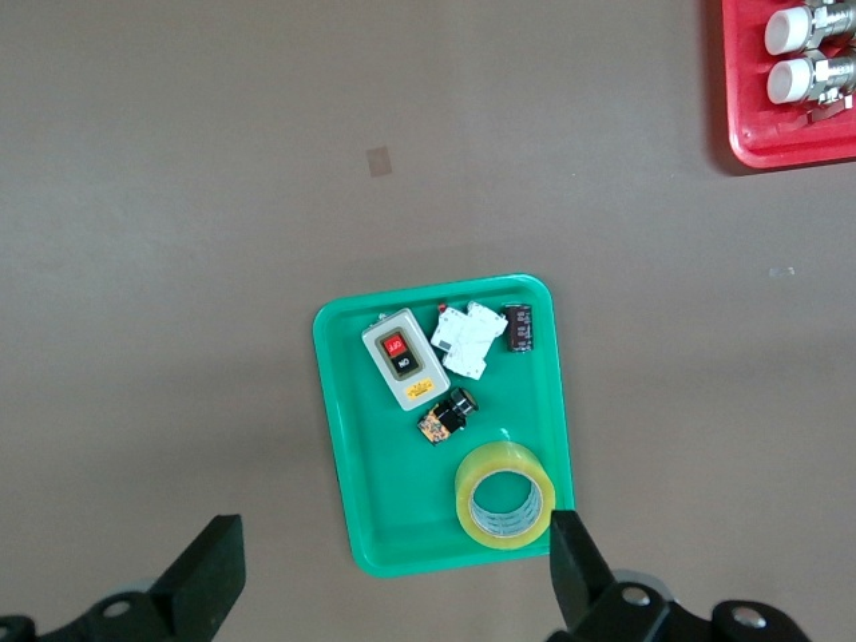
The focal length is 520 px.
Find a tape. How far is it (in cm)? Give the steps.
Pixel: (512, 528)
Opposite edges: (504, 442), (504, 549)
Size in pixels = 549 − 442 = 107 px
Actual size ≈ 11.9 cm
Depth = focal length × actual size ÷ size in pixels = 520 × 11.9 ÷ 107 = 57.8 cm
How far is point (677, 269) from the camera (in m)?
0.59
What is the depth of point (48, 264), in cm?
57.6
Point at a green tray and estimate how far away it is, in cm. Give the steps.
Pixel: (396, 478)
Opposite edges: (333, 442), (563, 409)
Size in pixels = √((563 − 333)² + (442 − 409)²) = 232 px
Actual size ≈ 26.5 cm
Depth = focal length × actual size ÷ size in pixels = 520 × 26.5 ÷ 232 = 59.4 cm
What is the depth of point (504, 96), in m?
0.56
